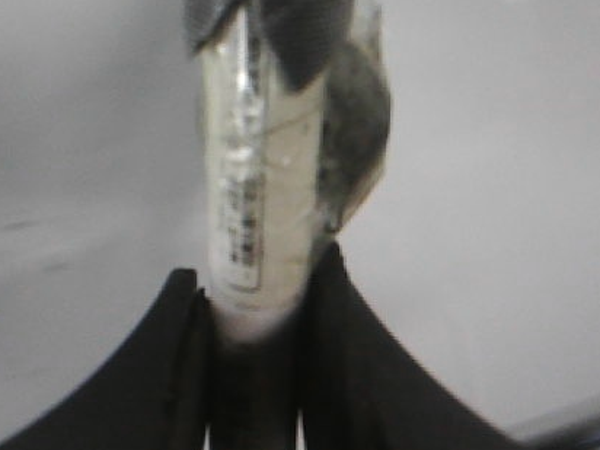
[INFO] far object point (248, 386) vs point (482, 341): point (482, 341)
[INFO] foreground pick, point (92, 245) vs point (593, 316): point (92, 245)
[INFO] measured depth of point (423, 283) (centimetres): 22.0
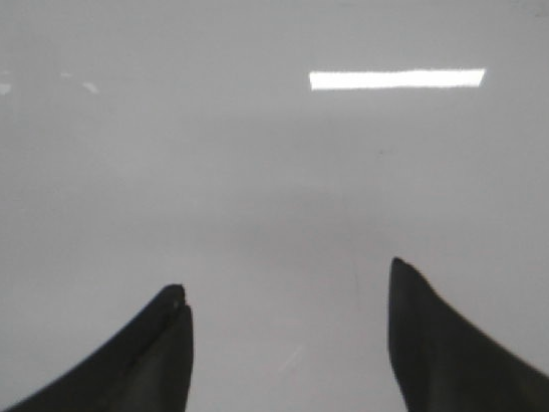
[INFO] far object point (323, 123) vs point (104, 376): point (323, 123)
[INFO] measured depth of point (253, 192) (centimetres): 35.0
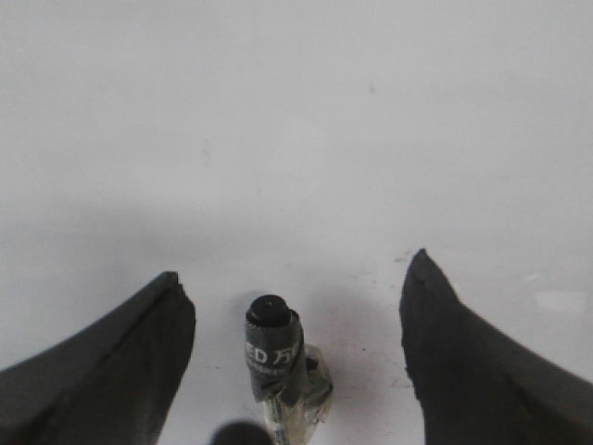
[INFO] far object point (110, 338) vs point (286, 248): point (286, 248)
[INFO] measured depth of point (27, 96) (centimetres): 15.4
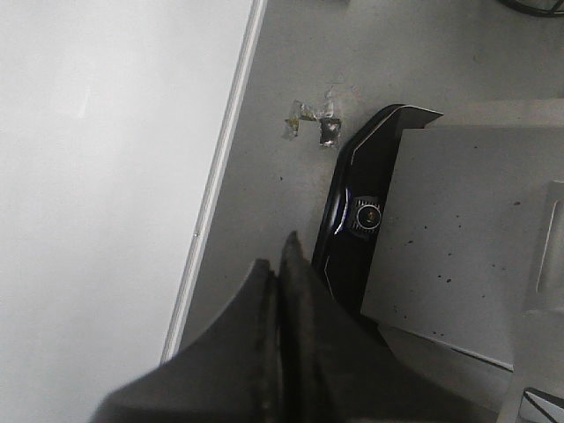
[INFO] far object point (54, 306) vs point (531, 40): point (531, 40)
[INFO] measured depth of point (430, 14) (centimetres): 108.4
